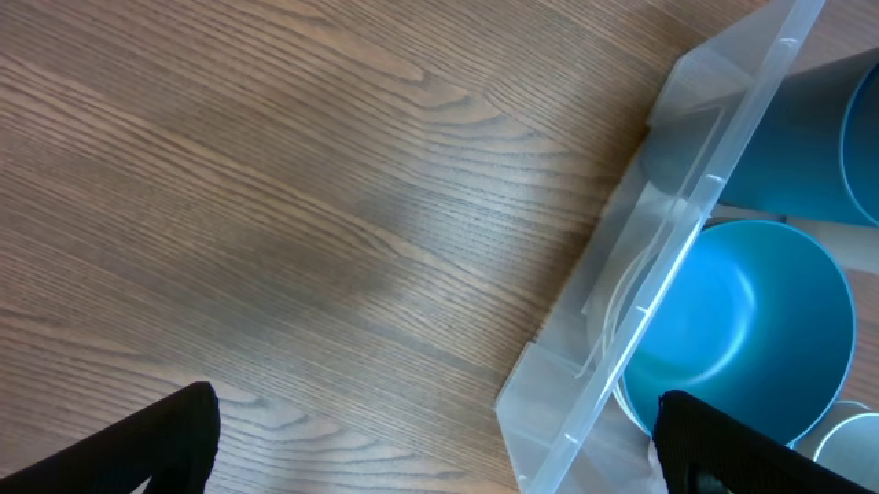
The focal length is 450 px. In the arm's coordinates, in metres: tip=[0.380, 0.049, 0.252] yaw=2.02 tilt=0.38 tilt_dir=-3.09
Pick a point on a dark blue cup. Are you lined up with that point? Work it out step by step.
Dark blue cup: pixel (806, 169)
Spot straight below the gripper: (388, 256)
Gap right in the image ≈ 0.196 m
Gap up in the image ≈ 0.061 m
Image right, in the arm's axes = (cos(yaw), sin(yaw)) = (cos(2.02), sin(2.02)) = (-0.434, 0.901)
Image up, in the arm's axes = (-sin(yaw), cos(yaw)) = (-0.901, -0.434)
Move = gap right * image right + gap up * image up = 0.196 * (-0.434, 0.901) + 0.061 * (-0.901, -0.434) = (-0.140, 0.150) m
New position = tip + move = (0.380, 0.049) + (-0.140, 0.150) = (0.240, 0.199) m
Length of the move = sqrt((-0.140)^2 + 0.150^2) = 0.205 m
Lined up (within 0.02 m)? 0.205 >= 0.02, so no
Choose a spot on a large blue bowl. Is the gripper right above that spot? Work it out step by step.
Large blue bowl: pixel (746, 345)
Spot straight below the gripper: (388, 256)
Gap right in the image ≈ 0.286 m
Gap up in the image ≈ -0.069 m
Image right, in the arm's axes = (cos(yaw), sin(yaw)) = (cos(2.02), sin(2.02)) = (-0.434, 0.901)
Image up, in the arm's axes = (-sin(yaw), cos(yaw)) = (-0.901, -0.434)
Move = gap right * image right + gap up * image up = 0.286 * (-0.434, 0.901) + (-0.069) * (-0.901, -0.434) = (-0.062, 0.288) m
New position = tip + move = (0.380, 0.049) + (-0.062, 0.288) = (0.318, 0.337) m
Length of the move = sqrt((-0.062)^2 + 0.288^2) = 0.295 m
Lined up (within 0.02 m)? 0.295 >= 0.02, so no
